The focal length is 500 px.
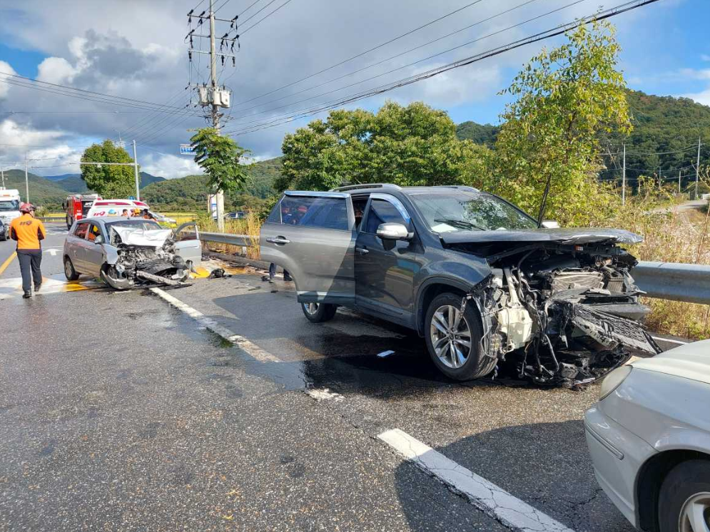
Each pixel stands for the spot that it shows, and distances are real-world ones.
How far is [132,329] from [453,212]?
4845 millimetres

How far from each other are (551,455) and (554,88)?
6.33 metres

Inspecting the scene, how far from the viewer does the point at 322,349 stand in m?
5.99

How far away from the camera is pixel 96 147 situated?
2767 inches

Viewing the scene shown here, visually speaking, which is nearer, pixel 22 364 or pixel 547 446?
pixel 547 446

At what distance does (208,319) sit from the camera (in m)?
7.72

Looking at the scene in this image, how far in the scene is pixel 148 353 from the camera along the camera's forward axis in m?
5.97

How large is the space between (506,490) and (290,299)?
670 cm

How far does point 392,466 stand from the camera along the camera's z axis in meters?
3.20

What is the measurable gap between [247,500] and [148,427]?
1.42 meters

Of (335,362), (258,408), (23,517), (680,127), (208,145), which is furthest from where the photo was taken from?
(680,127)

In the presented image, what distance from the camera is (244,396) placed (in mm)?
4497

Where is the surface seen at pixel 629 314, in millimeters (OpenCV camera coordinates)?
(2355, 413, 4276)

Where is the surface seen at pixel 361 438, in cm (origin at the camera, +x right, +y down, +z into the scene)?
(5, 125, 360)

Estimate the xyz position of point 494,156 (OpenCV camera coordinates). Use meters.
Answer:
(2.47, -1.94, 8.84)

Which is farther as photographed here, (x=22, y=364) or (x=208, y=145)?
(x=208, y=145)

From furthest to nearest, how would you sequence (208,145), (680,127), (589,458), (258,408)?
(680,127), (208,145), (258,408), (589,458)

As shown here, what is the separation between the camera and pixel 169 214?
189ft

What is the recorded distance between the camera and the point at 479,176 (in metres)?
9.17

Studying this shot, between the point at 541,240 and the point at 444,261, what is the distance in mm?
990

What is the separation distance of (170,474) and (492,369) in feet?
9.02

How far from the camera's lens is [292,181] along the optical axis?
36.8 m

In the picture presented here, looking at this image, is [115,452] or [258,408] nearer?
[115,452]
